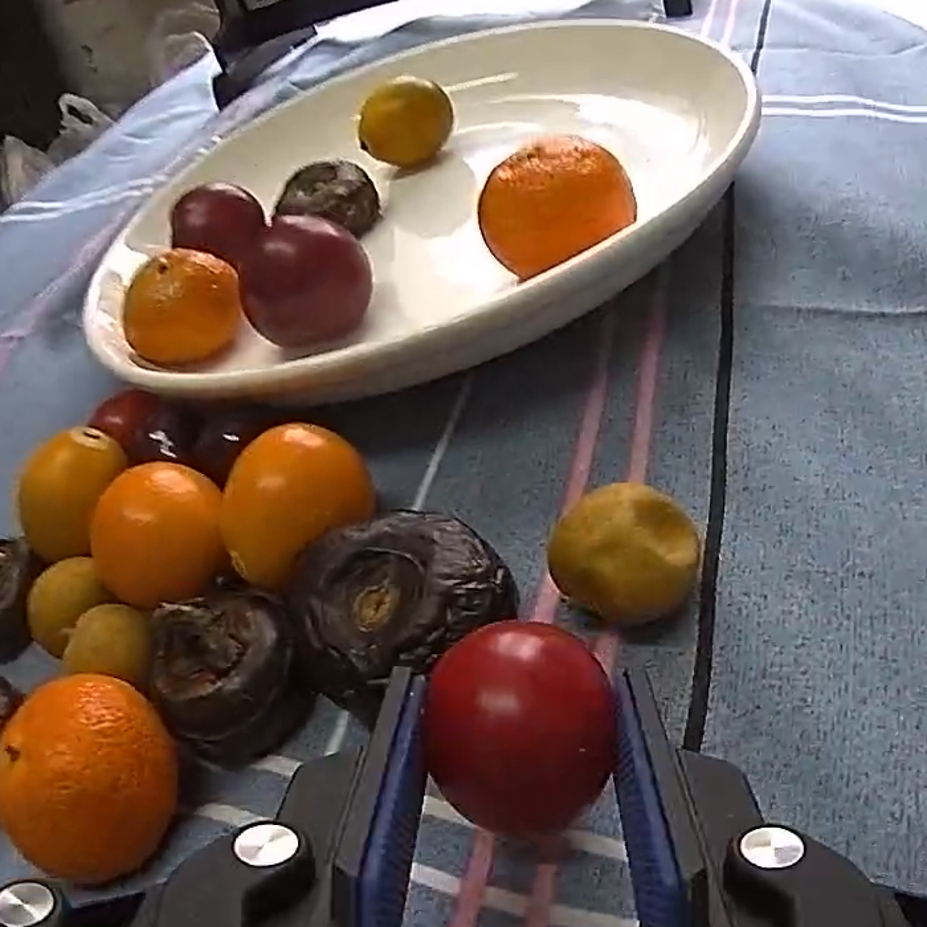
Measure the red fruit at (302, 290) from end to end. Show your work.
True size ≈ 4.0 cm
Edge pixels: (269, 338), (344, 230)
Size in the image = √((344 - 269)² + (338 - 230)²) = 131 px
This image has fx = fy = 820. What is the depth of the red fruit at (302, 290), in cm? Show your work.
Distance from the camera = focal length × true size / size in the image = 820 × 4.0 / 131 = 25.0 cm
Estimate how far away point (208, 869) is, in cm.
7.4
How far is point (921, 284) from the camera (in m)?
0.201
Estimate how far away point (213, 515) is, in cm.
18.1
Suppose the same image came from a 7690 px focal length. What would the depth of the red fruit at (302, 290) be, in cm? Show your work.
Distance from the camera = focal length × true size / size in the image = 7690 × 4.0 / 131 = 234.8 cm
